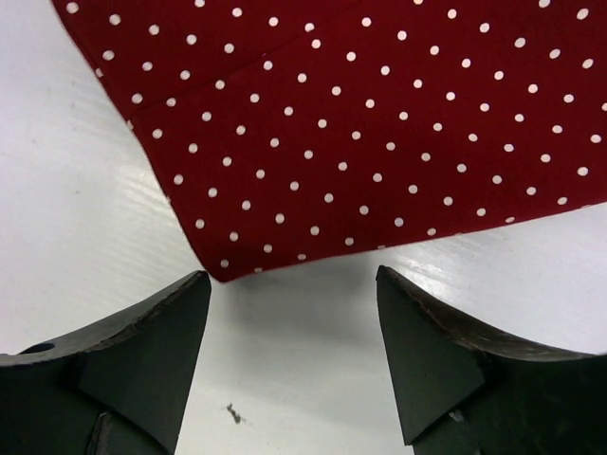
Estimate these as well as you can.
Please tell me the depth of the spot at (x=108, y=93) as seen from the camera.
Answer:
0.143 m.
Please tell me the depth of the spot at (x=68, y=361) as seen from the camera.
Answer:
0.063 m.
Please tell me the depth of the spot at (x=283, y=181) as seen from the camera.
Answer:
0.150 m.
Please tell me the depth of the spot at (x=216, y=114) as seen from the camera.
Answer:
0.146 m.
